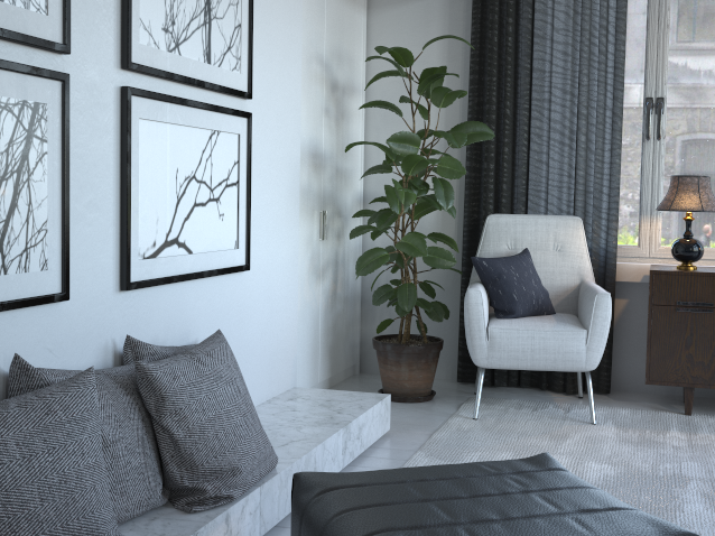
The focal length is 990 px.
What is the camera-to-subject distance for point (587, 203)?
451 centimetres

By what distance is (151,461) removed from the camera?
233 cm

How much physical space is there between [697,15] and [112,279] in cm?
311

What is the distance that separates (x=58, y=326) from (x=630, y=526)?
1384 millimetres

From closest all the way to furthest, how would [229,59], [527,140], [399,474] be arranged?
[399,474]
[229,59]
[527,140]

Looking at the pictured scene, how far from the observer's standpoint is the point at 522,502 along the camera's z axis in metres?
1.70

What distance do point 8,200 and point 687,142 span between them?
3.30m

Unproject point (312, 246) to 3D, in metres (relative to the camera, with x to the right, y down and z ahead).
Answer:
(-0.19, -0.09, 4.27)

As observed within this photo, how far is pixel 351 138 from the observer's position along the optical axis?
186 inches

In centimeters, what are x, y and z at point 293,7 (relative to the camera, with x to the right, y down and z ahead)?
(-24, -96, 366)

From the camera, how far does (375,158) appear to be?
4.91 metres

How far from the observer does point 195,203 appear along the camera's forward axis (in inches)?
116

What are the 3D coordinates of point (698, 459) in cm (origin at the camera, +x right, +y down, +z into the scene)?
(118, 66, 340)

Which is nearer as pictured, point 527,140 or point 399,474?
point 399,474

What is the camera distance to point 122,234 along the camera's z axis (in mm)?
2575

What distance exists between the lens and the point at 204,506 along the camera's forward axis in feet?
7.68

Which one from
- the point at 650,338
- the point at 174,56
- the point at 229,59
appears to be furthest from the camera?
the point at 650,338

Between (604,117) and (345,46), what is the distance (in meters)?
1.23

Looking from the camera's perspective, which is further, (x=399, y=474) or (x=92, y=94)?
(x=92, y=94)

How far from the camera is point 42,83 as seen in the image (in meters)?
2.21

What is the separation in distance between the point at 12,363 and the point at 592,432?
2374 millimetres

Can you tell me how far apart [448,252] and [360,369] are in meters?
1.10

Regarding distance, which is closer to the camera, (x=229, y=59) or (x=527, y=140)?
(x=229, y=59)
